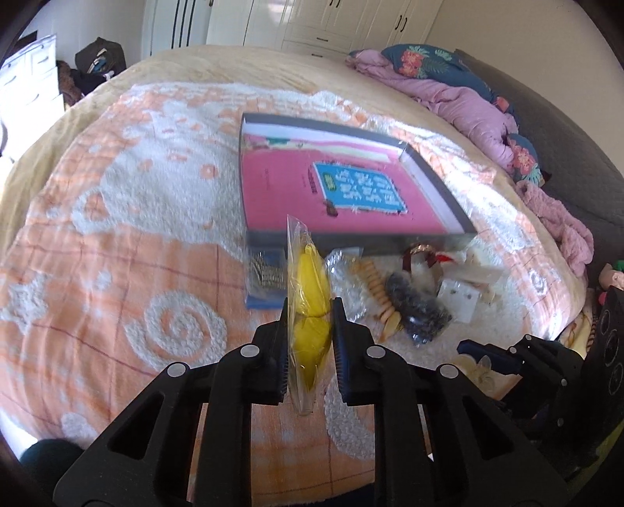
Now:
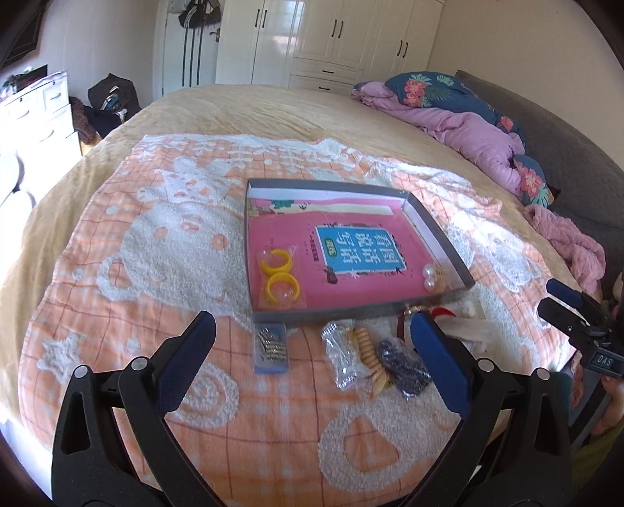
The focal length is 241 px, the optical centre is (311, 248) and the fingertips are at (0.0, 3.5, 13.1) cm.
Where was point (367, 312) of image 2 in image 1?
[371, 245]
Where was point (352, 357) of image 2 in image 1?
[360, 291]
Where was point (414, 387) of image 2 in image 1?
[427, 330]
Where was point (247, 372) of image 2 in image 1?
[237, 308]
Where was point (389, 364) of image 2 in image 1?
[400, 302]
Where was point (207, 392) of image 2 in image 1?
[188, 332]
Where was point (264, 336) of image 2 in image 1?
[259, 261]
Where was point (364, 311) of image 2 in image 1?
[368, 242]
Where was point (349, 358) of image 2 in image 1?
[357, 292]
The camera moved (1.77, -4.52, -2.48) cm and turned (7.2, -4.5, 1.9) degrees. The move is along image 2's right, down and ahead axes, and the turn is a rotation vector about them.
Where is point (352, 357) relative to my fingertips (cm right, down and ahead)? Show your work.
Same point in image 1: (360, 291)
Lens distortion: too large to triangulate
Depth ≈ 20.5 cm
Right of the camera ≈ 3.8 cm
Down from the camera ≈ 10.1 cm
From the fingertips = (right, down, depth) - fingertips = (3.8, 10.1, 20.5) - (0.0, 3.5, 13.1) = (3.8, 6.6, 7.4) cm
Between the fingers? no
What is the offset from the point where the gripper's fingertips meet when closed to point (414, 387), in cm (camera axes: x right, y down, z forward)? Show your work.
Same point in image 1: (427, 330)
Lens distortion: too large to triangulate
Depth ≈ 19.2 cm
Right of the camera ≈ 10.1 cm
Down from the camera ≈ 13.6 cm
From the fingertips = (right, down, depth) - fingertips = (10.1, 13.6, 19.2) - (0.0, 3.5, 13.1) = (10.1, 10.1, 6.1) cm
Between the fingers? no
